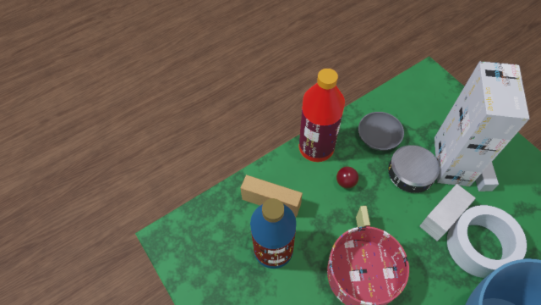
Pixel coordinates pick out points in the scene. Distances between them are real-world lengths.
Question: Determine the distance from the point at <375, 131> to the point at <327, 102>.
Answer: 21.0 cm

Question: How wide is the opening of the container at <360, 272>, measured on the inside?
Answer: 11.4 cm

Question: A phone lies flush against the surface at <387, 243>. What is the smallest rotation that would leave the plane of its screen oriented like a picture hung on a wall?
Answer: 2°

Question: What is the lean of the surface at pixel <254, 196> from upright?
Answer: 1°

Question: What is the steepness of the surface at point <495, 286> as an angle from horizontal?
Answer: 76°

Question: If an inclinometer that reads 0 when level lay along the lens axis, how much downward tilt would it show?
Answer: 60°

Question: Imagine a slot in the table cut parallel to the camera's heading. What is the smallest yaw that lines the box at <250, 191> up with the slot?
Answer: 69°

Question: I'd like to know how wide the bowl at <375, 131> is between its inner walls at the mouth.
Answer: 8.2 cm

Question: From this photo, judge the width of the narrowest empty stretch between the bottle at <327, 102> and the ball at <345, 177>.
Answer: 3.8 cm

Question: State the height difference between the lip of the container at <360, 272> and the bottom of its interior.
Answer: 5.2 cm

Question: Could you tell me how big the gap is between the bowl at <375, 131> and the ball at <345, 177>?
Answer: 6.1 cm

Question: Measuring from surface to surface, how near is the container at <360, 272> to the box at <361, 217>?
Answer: 0.6 cm

